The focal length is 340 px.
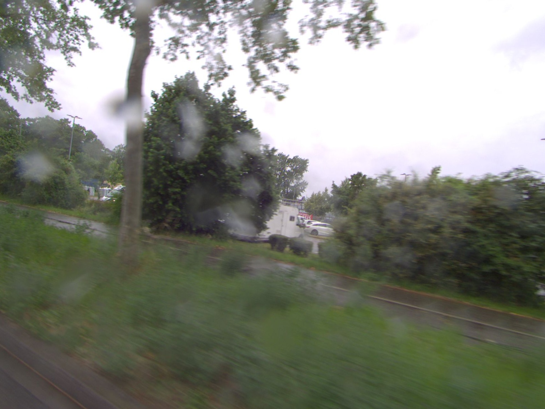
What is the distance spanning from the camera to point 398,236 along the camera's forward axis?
9410 millimetres

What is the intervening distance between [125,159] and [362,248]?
6.77 metres

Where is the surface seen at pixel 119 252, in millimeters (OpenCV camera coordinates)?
(-2339, 710, 5200)

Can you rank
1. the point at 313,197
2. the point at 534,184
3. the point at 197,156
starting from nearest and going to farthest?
the point at 534,184 < the point at 197,156 < the point at 313,197

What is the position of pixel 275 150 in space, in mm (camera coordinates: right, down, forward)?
(148, -2354, 15309)

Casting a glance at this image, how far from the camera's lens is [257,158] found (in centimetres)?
1499

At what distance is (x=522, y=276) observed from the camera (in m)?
7.94

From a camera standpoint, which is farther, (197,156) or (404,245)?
(197,156)

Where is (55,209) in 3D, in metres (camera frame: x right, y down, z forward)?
(-12.13, 0.29, 19.15)

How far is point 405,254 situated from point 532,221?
313 cm

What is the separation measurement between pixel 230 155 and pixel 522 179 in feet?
32.5

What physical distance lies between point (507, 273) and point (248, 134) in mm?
11417

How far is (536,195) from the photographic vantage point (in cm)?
912

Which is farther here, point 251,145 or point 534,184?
point 251,145

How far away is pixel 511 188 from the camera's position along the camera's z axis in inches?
347

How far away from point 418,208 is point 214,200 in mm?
7994

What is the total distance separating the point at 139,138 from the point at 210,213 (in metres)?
9.46

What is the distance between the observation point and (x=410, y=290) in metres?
8.61

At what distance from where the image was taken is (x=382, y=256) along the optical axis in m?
9.96

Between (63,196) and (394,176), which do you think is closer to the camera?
(394,176)

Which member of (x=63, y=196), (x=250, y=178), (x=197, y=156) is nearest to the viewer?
(x=197, y=156)

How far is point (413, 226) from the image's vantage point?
915cm

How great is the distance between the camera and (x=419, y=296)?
26.3 feet
